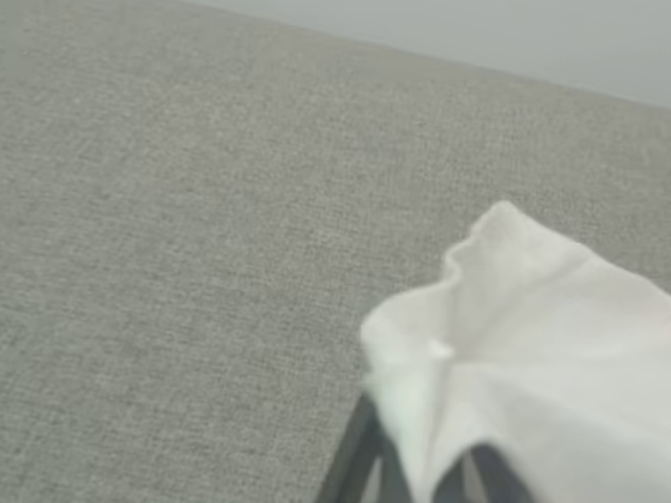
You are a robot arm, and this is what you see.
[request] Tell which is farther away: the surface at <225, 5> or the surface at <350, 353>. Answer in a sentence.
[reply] Seen from the camera, of the surface at <225, 5> and the surface at <350, 353> the further one is the surface at <225, 5>.
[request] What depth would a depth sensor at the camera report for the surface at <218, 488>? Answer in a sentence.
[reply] Seen from the camera, the surface at <218, 488> lies at a depth of 0.198 meters.
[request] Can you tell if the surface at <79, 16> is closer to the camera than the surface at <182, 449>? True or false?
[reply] False
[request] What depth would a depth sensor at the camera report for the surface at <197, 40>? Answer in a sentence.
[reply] The distance between the lens and the surface at <197, 40> is 0.404 meters.
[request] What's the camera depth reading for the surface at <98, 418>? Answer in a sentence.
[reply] By my estimate, the surface at <98, 418> is 0.213 meters from the camera.
